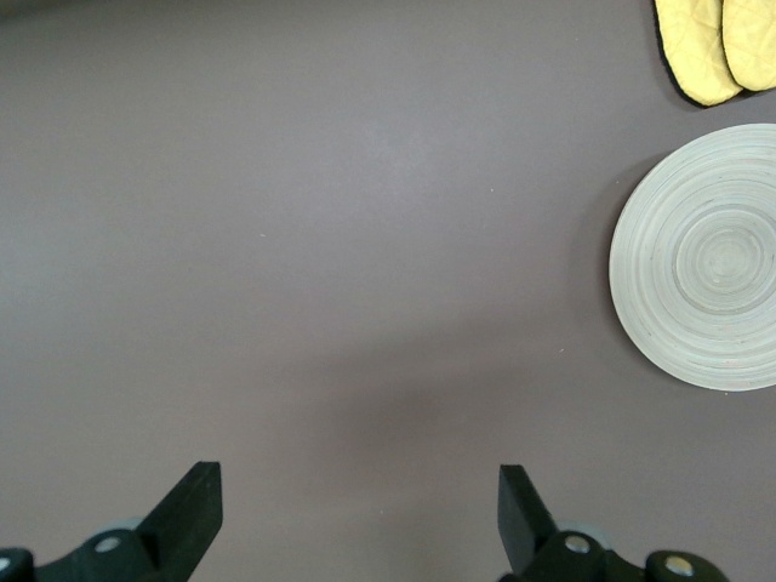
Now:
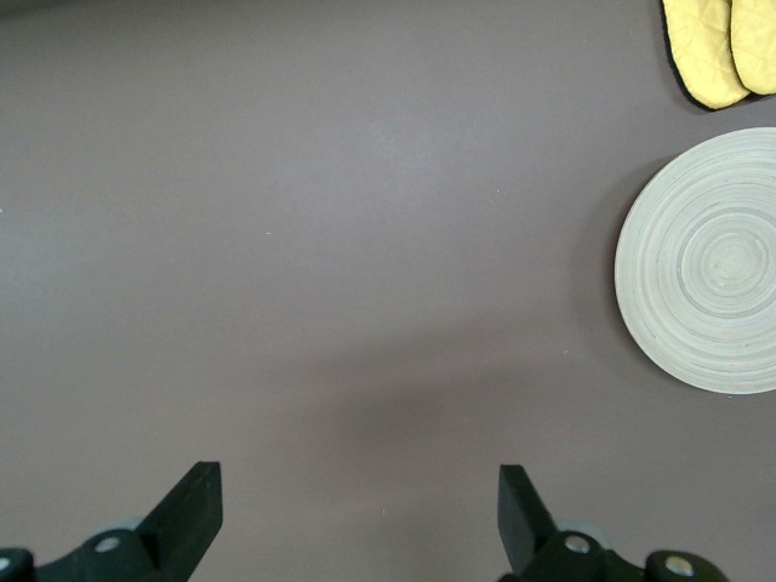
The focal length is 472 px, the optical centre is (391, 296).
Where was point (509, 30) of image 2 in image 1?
[501, 29]
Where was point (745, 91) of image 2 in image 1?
[737, 87]
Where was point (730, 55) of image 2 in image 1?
[722, 51]
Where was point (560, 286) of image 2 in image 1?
[555, 285]
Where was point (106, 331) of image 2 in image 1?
[101, 335]
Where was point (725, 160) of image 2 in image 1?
[719, 157]
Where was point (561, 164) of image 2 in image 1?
[555, 162]
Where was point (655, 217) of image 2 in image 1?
[649, 215]
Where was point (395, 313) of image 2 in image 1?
[391, 313]
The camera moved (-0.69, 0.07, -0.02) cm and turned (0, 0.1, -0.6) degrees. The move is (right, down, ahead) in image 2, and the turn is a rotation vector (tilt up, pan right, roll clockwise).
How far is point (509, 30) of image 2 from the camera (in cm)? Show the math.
In image 1: (501, 29)
Lens distortion: small
Corrected for the turn = (501, 29) rotated by (0, -0.1, 0.6) degrees = (503, 30)
Parallax in x = 503 - 509 = -6 px, too small to triangulate
Estimated depth: about 53.0 cm
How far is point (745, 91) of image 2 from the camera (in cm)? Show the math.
In image 1: (737, 87)
Lens distortion: small
Corrected for the turn = (737, 87) rotated by (0, -0.1, 0.6) degrees = (738, 91)
Parallax in x = 738 - 745 = -7 px, too small to triangulate
Estimated depth: about 51.6 cm
